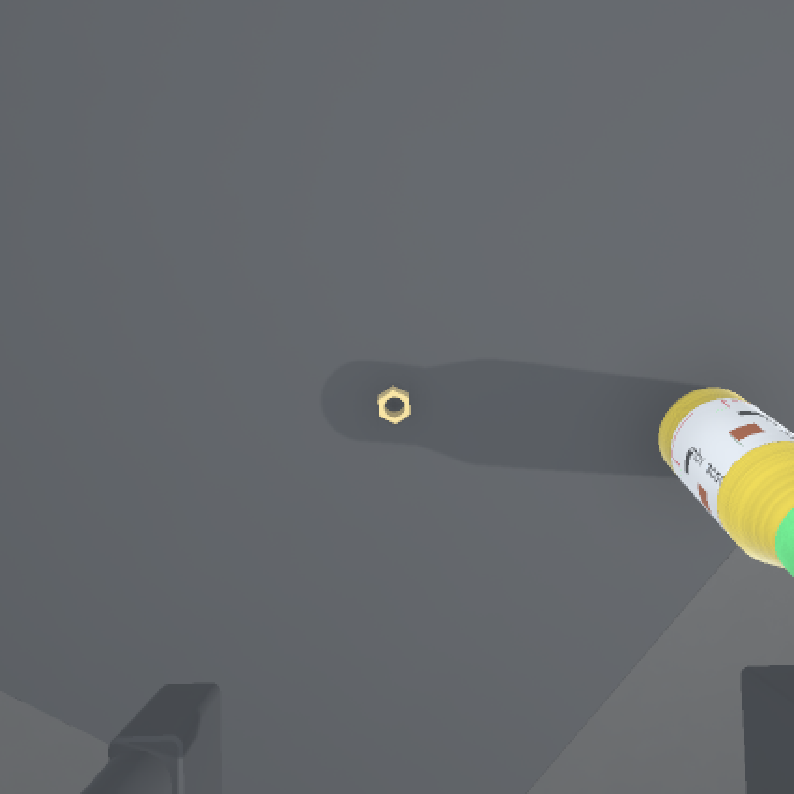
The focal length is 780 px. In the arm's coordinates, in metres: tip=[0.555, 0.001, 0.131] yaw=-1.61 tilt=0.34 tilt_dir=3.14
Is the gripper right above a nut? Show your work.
Nut: at (395, 415)
Spot straight below the gripper: (424, 372)
Offset right in the image ≈ -0.013 m
Offset up in the image ≈ -0.018 m
Image right, in the arm's axes = (cos(yaw), sin(yaw)) = (cos(-1.61), sin(-1.61)) = (-0.039, -0.999)
Image up, in the arm's axes = (-sin(yaw), cos(yaw)) = (0.999, -0.039)
Move = offset right · image right + offset up · image up = -0.013 · (-0.039, -0.999) + (-0.018) · (0.999, -0.039) = (-0.017, 0.014) m
New position = tip + move = (0.555, 0.001) + (-0.017, 0.014) = (0.538, 0.015) m
Distance to move = √((-0.017)² + 0.014²) = 0.022 m
Lined up (within 0.02 m)? 0.022 ≥ 0.02, so no
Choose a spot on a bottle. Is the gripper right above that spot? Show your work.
Bottle: at (774, 494)
Spot straight below the gripper: (424, 372)
Offset right in the image ≈ 0.111 m
Offset up in the image ≈ -0.021 m
Image right, in the arm's axes = (cos(yaw), sin(yaw)) = (cos(-1.61), sin(-1.61)) = (-0.039, -0.999)
Image up, in the arm's axes = (-sin(yaw), cos(yaw)) = (0.999, -0.039)
Move = offset right · image right + offset up · image up = 0.111 · (-0.039, -0.999) + (-0.021) · (0.999, -0.039) = (-0.025, -0.110) m
New position = tip + move = (0.555, 0.001) + (-0.025, -0.110) = (0.530, -0.109) m
Distance to move = √((-0.025)² + (-0.110)²) = 0.113 m
Lined up (within 0.02 m)? 0.113 ≥ 0.02, so no
